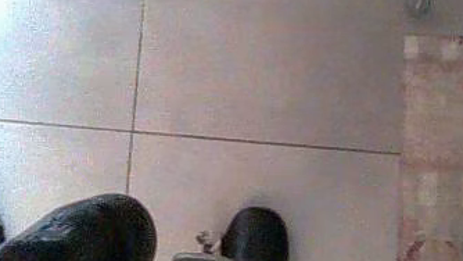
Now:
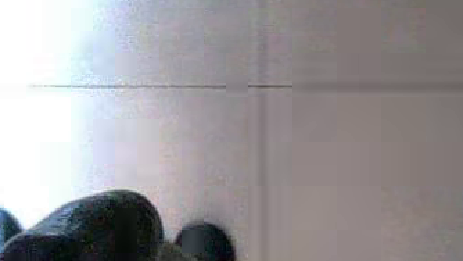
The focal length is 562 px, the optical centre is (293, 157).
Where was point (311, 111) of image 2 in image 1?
[179, 160]
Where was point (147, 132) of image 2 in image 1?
[12, 167]
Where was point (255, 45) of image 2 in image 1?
[129, 89]
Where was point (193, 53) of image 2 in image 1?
[66, 92]
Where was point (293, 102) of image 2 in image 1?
[162, 149]
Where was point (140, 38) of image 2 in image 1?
[13, 72]
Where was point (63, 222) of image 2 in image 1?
on the gripper
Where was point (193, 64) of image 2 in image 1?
[65, 103]
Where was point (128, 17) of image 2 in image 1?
[3, 50]
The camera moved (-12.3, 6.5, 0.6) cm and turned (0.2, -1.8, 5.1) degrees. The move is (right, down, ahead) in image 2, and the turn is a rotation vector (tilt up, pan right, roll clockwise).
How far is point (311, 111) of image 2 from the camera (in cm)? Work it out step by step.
Same point in image 1: (179, 160)
Lens distortion: small
With the camera's turn undone = (179, 160) rotated by (-0.2, 1.8, -5.1) degrees = (198, 171)
Shift in x = 198 − 311 = -113 px
Pixels from centre = 198 − 293 = -95 px
Depth = (focal length × move right − pixels from centre × move ahead) ÷ shift = (562 × (-12.3) − (-95) × 0.6) ÷ (-113) = (-6912.6 − (-57)) ÷ (-113) = -6855.6 ÷ (-113) = 60.7 cm
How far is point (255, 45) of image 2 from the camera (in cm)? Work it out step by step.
Same point in image 1: (129, 89)
Lens distortion: small
With the camera's turn undone = (129, 89) rotated by (-0.2, 1.8, -5.1) degrees = (143, 106)
Shift in x = 143 − 255 = -112 px
Pixels from centre = 143 − 293 = -150 px
Depth = (focal length × move right − pixels from centre × move ahead) ÷ shift = (562 × (-12.3) − (-150) × 0.6) ÷ (-112) = (-6912.6 − (-90)) ÷ (-112) = -6822.6 ÷ (-112) = 60.9 cm
